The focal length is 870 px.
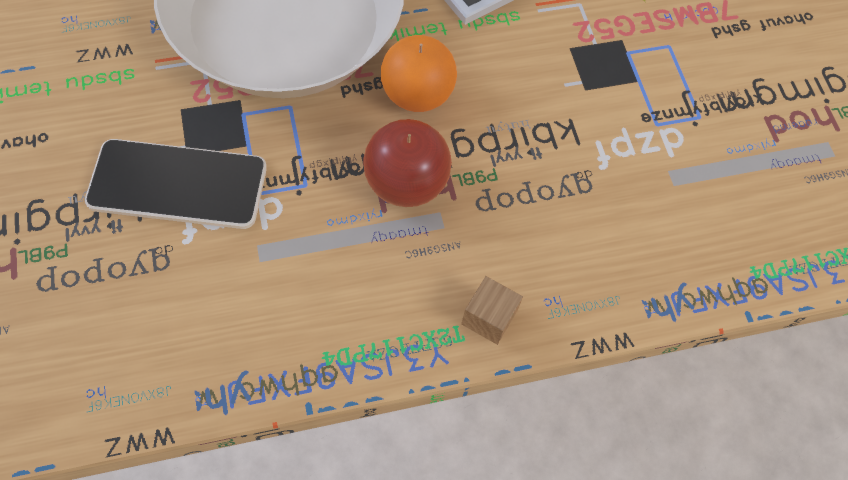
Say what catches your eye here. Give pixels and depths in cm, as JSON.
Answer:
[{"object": "block", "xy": [491, 310], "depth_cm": 72.0}]

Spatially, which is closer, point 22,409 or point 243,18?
point 22,409

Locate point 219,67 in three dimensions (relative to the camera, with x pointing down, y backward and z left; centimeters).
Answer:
(-16.8, -85.1, 19.9)

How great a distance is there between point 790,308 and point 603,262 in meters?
0.168

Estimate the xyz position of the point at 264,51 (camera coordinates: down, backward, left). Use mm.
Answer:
(-186, -862, 157)

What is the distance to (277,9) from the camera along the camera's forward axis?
885 mm

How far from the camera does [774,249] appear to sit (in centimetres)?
79.9

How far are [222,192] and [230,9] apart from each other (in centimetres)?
21.3

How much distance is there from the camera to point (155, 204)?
77.8 cm

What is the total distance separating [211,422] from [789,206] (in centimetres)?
55.5

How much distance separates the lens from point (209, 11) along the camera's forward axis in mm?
880

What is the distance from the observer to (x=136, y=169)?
0.793 metres

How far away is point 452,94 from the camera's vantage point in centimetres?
85.5

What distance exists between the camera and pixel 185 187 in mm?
787

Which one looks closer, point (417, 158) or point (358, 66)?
point (417, 158)

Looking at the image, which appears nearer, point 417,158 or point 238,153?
point 417,158

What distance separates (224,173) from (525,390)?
3.181 feet

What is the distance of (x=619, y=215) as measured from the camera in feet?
2.644
